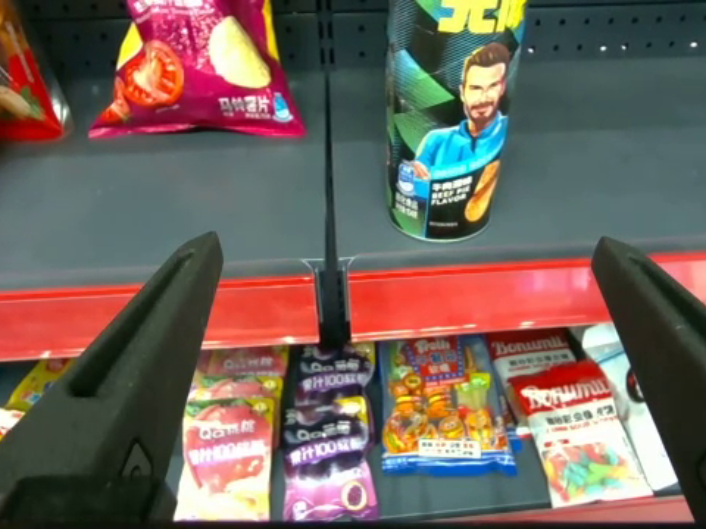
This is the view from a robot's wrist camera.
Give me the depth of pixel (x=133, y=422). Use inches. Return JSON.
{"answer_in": 3.1}
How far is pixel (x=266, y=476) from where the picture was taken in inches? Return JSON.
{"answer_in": 22.3}
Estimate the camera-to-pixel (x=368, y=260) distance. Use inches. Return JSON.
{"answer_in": 10.5}
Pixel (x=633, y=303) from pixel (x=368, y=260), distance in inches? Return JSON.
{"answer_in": 6.8}
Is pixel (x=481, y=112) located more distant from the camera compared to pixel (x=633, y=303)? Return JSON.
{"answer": true}
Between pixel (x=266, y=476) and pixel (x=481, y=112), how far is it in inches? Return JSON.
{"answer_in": 19.5}
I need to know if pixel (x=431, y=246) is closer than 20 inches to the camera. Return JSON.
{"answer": true}
